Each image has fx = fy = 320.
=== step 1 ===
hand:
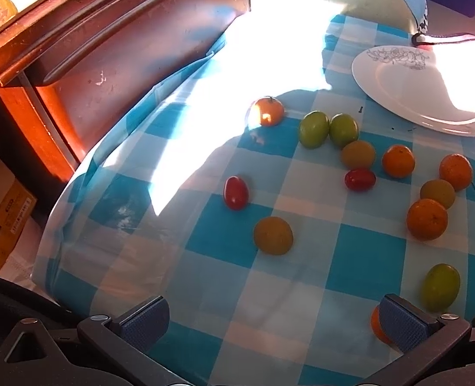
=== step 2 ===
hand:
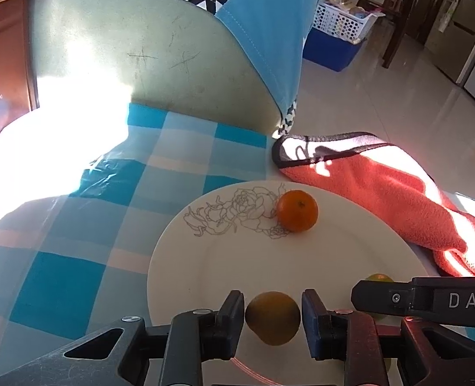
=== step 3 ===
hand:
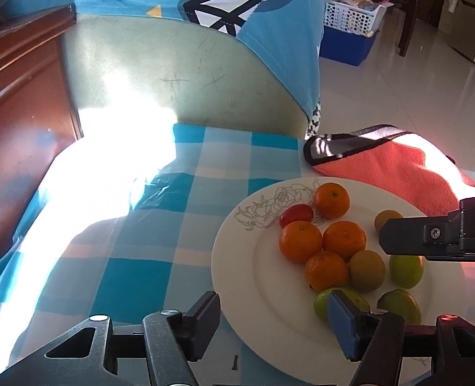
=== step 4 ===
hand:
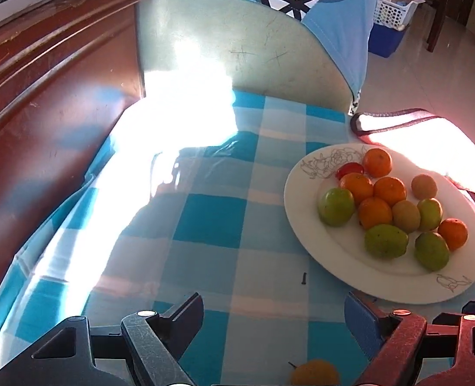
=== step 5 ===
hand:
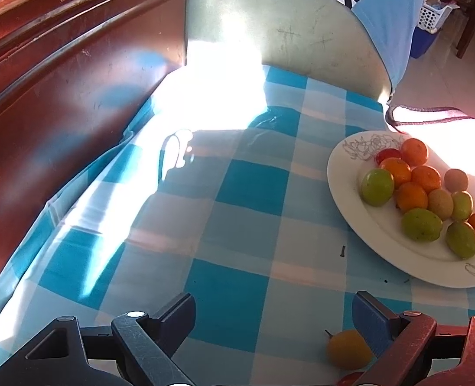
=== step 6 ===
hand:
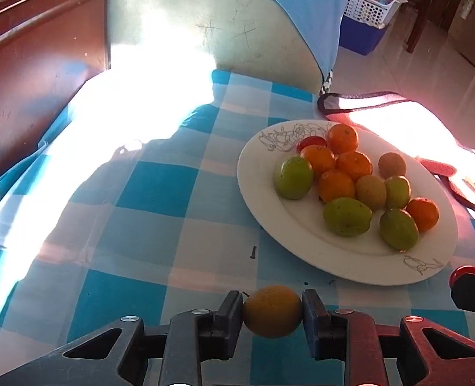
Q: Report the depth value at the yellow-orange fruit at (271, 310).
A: approx. 127 mm
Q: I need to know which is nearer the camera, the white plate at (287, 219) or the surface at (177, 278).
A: the surface at (177, 278)
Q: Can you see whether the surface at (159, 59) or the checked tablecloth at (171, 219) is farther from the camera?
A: the surface at (159, 59)
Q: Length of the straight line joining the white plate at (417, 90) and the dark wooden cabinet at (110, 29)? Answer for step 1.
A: approx. 354 mm
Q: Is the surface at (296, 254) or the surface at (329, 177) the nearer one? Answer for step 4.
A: the surface at (296, 254)
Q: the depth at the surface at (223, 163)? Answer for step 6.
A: approx. 288 mm
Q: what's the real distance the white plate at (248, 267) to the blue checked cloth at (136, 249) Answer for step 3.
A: approx. 96 mm
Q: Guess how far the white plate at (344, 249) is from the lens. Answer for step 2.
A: approx. 239 mm
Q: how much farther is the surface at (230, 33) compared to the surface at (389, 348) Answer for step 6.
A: approx. 304 mm
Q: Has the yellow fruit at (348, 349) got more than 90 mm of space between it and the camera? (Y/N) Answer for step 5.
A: Y
